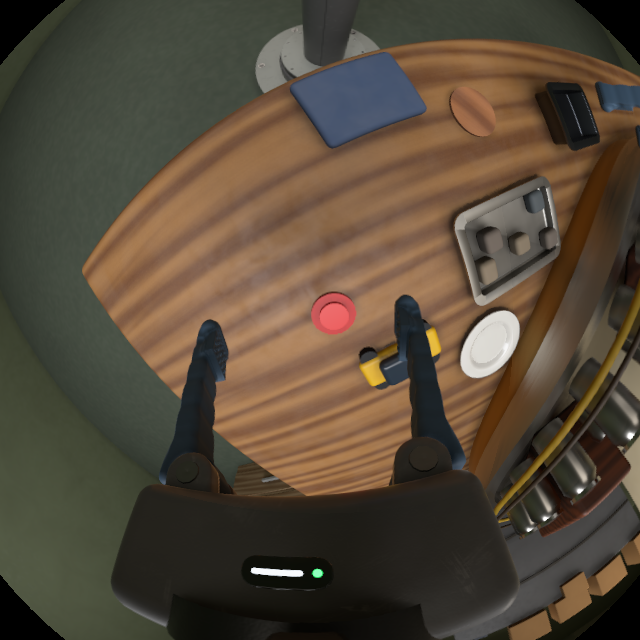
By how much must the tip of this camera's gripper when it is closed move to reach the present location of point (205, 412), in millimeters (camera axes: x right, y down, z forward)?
(-46, 41, -72)

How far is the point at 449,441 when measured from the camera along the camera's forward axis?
2.64 inches

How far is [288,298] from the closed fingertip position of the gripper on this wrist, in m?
0.15

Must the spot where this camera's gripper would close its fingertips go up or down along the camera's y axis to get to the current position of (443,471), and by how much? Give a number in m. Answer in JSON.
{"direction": "down", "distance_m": 0.040}

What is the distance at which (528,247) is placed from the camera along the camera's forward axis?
26.5 centimetres

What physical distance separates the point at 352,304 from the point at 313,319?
56mm

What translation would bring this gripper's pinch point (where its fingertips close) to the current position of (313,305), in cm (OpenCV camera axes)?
(0.1, -2.3, 14.6)

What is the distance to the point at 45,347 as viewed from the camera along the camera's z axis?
115.5 cm

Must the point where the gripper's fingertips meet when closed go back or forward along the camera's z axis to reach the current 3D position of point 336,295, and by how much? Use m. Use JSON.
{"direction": "forward", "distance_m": 0.139}

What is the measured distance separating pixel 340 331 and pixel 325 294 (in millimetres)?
57

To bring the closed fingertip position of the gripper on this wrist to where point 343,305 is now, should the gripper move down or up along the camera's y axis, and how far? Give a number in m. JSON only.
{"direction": "up", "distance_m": 0.023}

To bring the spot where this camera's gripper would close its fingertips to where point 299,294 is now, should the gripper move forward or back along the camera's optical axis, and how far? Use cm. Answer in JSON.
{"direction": "forward", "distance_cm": 14.5}

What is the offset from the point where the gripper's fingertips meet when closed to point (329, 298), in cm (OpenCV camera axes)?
(2.1, -3.2, 14.1)

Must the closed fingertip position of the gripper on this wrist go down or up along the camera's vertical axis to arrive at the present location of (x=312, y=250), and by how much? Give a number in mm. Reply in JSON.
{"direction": "up", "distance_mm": 90}

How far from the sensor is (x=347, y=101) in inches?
7.77

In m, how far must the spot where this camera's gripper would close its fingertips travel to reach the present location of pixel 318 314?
0.15

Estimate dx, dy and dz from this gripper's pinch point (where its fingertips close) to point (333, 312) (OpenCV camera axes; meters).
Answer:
(0.027, -0.014, 0.142)

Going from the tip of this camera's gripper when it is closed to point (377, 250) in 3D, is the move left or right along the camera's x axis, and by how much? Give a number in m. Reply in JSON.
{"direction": "right", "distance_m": 0.082}

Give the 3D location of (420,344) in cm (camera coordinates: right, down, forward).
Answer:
(5.2, 1.3, 11.9)

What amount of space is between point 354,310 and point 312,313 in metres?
0.06
